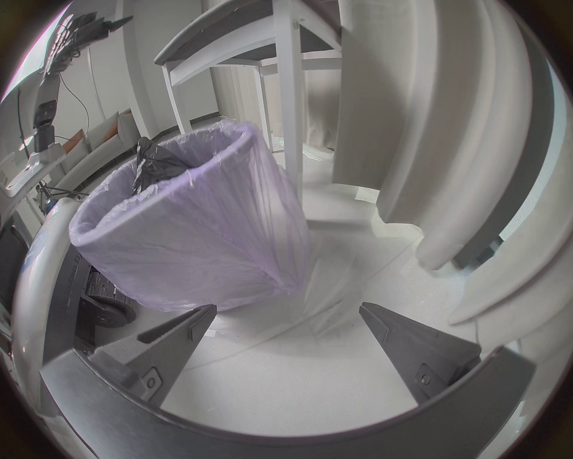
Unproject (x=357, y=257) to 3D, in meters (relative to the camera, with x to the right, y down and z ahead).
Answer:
(0.152, 0.057, 0.310)

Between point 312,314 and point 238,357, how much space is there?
0.15 m

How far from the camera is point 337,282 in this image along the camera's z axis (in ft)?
0.91

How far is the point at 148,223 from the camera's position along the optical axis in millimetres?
71

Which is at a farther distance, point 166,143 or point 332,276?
point 332,276

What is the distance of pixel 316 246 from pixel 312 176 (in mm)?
297

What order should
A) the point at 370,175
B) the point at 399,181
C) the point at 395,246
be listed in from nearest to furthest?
the point at 399,181 → the point at 395,246 → the point at 370,175

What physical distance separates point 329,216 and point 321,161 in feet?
1.08

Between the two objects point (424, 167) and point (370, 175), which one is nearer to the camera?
point (424, 167)

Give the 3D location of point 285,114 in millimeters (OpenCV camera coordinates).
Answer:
(-2, -172, 197)

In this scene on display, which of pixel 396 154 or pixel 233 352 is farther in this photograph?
pixel 396 154

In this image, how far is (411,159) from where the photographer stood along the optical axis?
0.21m

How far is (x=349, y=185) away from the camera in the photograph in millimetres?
433

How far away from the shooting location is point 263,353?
0.684 ft

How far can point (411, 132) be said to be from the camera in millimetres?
189

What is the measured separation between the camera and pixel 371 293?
25.8cm

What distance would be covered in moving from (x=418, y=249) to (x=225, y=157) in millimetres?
368

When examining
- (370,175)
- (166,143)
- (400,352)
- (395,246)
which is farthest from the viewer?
(370,175)

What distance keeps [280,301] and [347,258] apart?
16.4cm

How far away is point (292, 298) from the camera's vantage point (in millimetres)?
265

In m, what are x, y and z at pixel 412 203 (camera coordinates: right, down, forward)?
(0.267, -0.056, 0.268)

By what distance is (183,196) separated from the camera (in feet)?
0.26

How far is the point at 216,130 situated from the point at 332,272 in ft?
1.05
